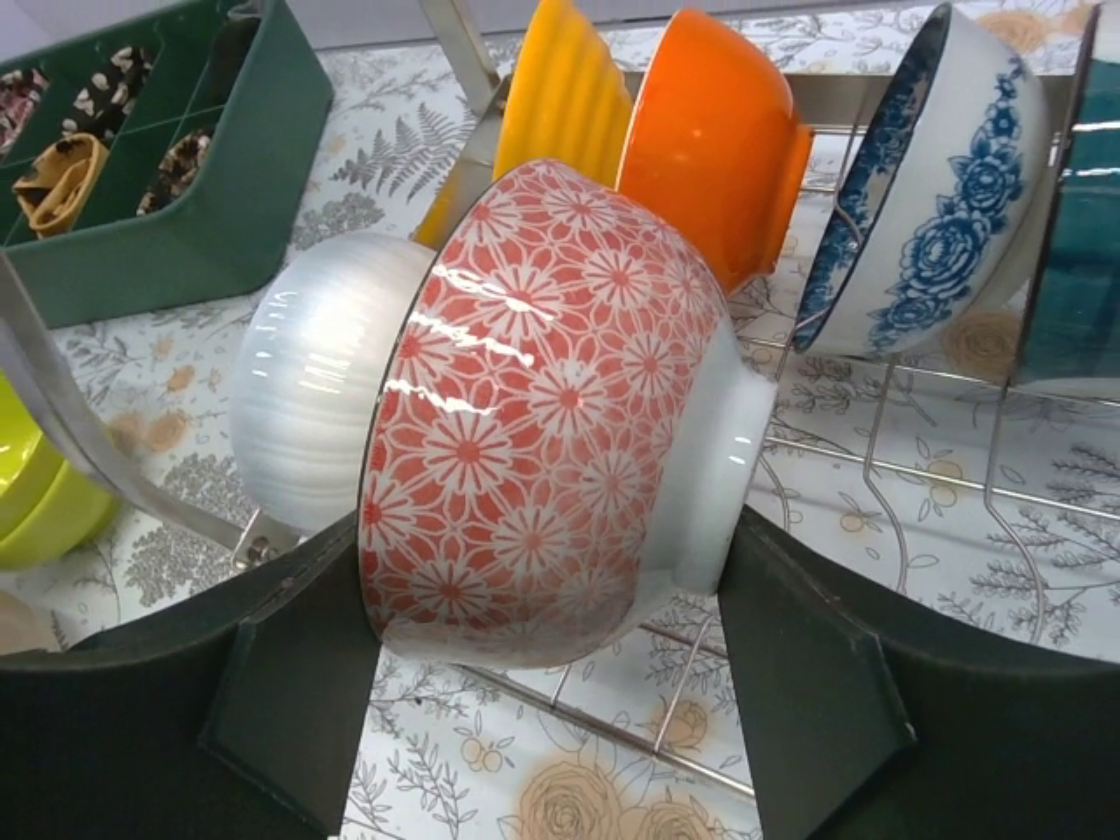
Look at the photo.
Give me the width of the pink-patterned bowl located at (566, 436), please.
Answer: 6.5 centimeters.
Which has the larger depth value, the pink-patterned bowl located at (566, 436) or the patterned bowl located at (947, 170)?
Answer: The patterned bowl.
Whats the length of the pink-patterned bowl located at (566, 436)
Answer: 9.4 centimeters.
